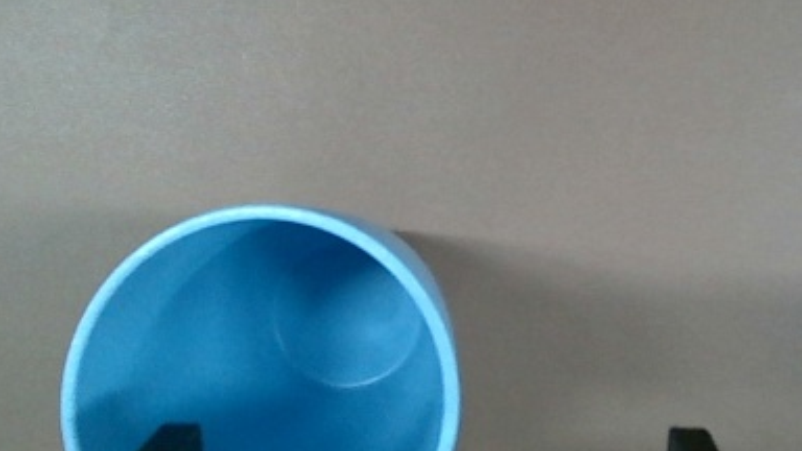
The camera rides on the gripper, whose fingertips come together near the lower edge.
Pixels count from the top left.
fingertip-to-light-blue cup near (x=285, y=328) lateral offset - 55 millimetres left
